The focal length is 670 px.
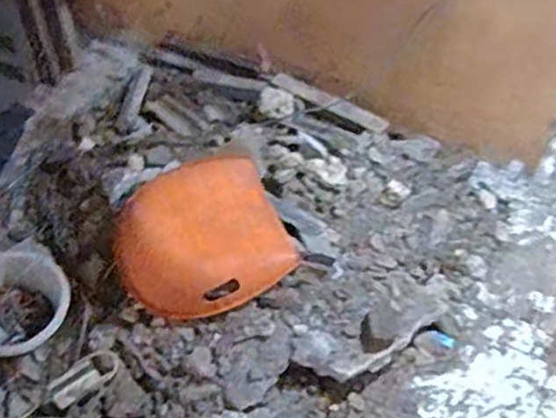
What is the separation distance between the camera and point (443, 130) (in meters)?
2.24

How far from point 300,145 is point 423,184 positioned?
38.7cm

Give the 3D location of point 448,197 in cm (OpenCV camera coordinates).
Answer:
(49.5, -3.1, 205.3)

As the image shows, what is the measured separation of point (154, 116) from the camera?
7.247 ft

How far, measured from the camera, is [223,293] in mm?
1541

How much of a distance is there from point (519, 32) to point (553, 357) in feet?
2.82

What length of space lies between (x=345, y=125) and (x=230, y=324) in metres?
0.89

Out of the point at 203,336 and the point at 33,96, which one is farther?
the point at 33,96

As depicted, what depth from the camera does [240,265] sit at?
5.108ft

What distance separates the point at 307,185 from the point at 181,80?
772mm

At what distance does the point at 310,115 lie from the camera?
6.962 feet

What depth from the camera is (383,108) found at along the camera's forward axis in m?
2.35

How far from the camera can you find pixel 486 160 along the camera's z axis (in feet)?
7.22

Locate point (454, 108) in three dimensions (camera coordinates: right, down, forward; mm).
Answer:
(533, -307, 2161)

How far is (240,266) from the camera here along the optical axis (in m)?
1.55

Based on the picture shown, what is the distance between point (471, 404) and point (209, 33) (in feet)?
5.32

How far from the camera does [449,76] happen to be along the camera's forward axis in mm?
2106

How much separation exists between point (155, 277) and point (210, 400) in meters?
0.31

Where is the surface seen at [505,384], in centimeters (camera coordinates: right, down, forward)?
(55.0, 43.4, 170.2)
